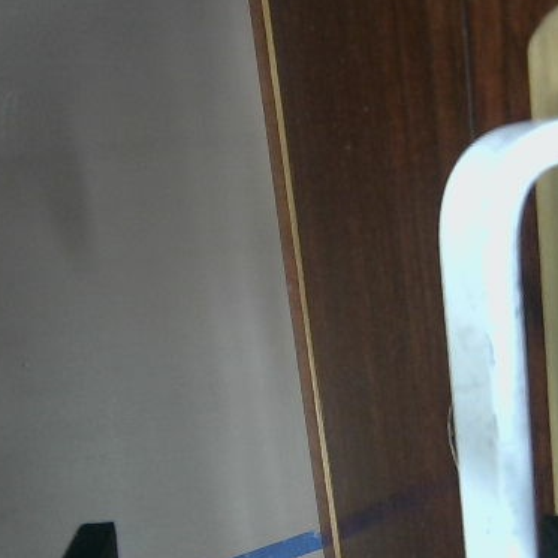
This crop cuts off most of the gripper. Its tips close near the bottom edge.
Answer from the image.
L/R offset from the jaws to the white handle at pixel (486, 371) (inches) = right: 1.0
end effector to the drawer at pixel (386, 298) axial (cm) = 6.1
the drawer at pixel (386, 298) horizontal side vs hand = right
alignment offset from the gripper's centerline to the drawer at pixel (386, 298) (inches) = right: 0.9; up: 1.8
